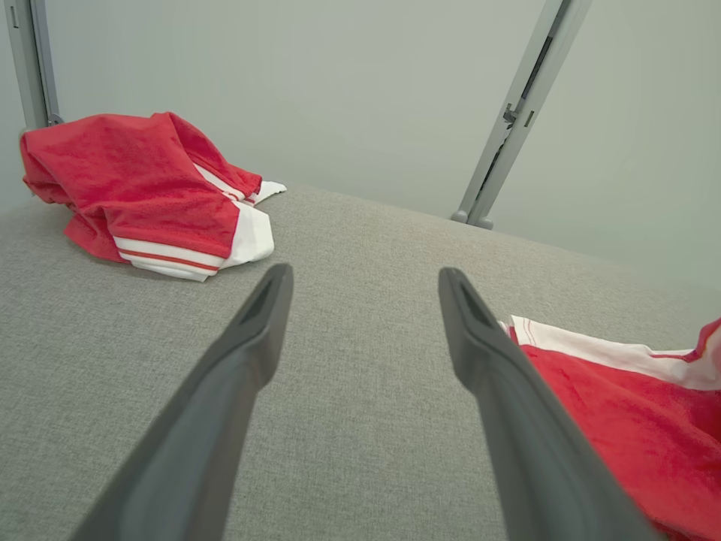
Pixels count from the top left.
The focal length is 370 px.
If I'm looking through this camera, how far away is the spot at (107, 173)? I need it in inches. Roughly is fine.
11in
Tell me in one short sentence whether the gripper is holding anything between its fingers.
No, there is nothing held between the gripper's fingers.
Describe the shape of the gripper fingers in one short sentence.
The gripper fingers are long and narrow with rounded tips.
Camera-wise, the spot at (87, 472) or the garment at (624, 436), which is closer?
the spot at (87, 472)
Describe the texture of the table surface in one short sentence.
The surface has a fine, speckled, woven-looking texture.
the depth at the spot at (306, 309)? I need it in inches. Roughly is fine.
12in
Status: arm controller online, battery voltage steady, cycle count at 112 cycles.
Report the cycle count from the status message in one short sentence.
The cycle count is 112 cycles.
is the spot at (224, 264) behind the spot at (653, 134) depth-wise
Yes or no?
no
